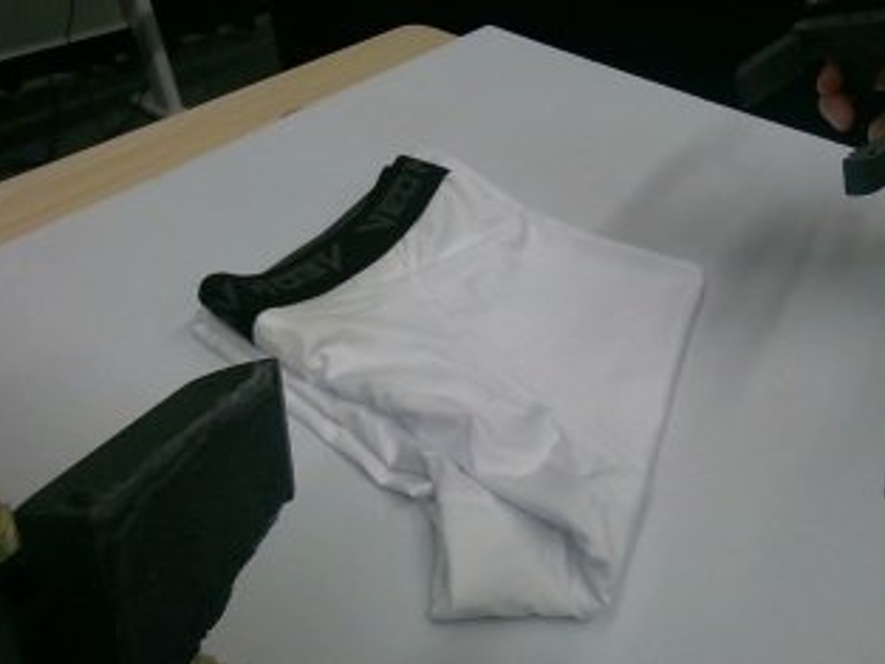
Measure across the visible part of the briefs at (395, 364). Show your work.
True span ≈ 23.4 cm
Opposite edges: (205, 277), (652, 481)
Span in pixels = √((652 − 205)² + (481 − 277)²) = 491 px
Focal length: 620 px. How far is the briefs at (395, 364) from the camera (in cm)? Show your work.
Depth = focal length × true span ÷ span in pixels = 620 × 23.4 ÷ 491 = 29.5 cm
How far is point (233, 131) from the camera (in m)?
0.494
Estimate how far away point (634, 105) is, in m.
0.559
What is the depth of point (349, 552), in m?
0.245
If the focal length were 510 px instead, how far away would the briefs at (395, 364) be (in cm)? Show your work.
Depth = focal length × true span ÷ span in pixels = 510 × 23.4 ÷ 491 = 24.3 cm
